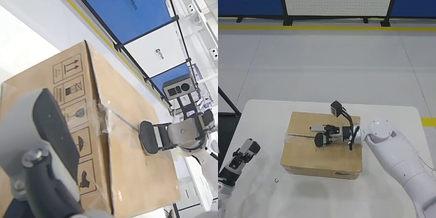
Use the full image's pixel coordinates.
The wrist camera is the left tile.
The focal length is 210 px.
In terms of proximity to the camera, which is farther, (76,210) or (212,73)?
(212,73)

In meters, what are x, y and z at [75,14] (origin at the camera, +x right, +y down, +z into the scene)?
(-0.386, -1.086, 2.366)

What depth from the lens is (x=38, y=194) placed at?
7.2cm

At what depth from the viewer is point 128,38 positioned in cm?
318.6

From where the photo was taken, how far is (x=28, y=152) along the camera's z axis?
3.22 inches

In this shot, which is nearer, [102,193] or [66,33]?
[102,193]

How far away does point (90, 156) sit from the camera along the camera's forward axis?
0.234m

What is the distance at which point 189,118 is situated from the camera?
361mm

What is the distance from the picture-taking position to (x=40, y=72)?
1.076ft

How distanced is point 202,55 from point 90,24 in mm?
4955

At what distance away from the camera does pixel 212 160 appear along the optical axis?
0.424 meters

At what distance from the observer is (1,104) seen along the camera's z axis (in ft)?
1.151

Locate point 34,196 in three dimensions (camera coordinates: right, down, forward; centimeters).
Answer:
(-2.4, 2.8, 7.3)

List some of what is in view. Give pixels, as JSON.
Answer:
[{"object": "box", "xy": [131, 109]}]

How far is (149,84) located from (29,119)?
4.434 meters

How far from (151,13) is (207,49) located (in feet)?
14.500

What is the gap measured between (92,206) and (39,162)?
15.8 centimetres

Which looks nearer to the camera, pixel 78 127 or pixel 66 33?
pixel 78 127
